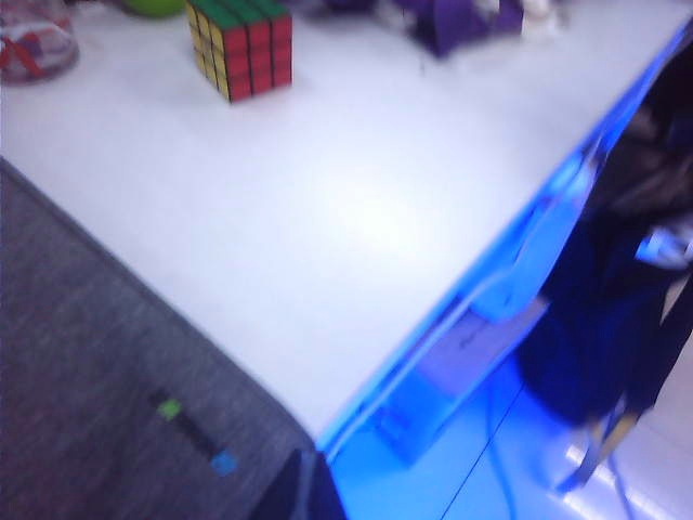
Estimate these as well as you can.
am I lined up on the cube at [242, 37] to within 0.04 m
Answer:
no
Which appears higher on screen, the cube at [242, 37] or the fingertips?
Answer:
the cube at [242, 37]
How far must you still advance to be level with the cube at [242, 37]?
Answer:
about 321 mm
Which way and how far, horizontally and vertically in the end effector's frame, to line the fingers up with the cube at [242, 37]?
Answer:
left by 75 mm, up by 48 mm
